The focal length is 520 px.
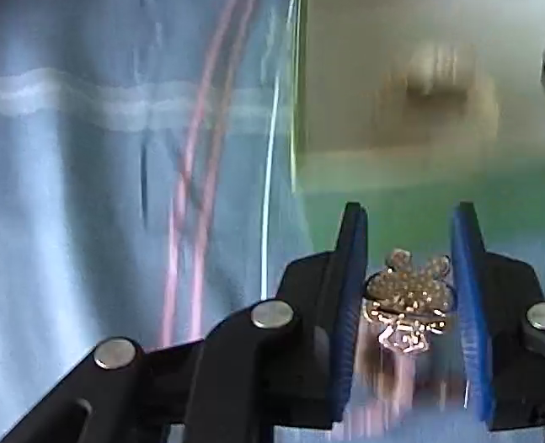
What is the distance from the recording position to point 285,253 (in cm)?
24.6

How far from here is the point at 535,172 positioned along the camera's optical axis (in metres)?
0.17

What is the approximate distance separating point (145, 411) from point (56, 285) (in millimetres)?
197

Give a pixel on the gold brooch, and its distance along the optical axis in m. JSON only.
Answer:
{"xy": [406, 297], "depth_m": 0.120}

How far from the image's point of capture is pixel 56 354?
234 millimetres

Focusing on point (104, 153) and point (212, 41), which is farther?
point (212, 41)

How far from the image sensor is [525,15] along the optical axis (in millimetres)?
302

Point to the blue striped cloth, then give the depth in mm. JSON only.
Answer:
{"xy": [11, 141], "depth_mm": 314}

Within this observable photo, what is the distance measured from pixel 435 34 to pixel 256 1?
0.13 meters

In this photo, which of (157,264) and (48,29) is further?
(48,29)

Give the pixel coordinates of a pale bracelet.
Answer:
[439,74]

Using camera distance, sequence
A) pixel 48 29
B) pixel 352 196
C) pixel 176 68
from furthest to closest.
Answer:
pixel 48 29, pixel 176 68, pixel 352 196

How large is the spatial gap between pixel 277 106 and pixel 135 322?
5.75 inches

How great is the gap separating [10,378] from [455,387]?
20.7 centimetres

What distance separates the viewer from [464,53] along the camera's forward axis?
0.29m

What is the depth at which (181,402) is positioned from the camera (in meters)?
0.08

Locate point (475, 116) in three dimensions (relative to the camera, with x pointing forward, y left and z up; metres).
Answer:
(0.245, -0.103, 0.052)

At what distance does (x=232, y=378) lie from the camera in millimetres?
72

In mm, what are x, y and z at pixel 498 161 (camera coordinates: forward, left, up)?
(166, -78, 19)

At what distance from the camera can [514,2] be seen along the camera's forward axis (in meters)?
0.31
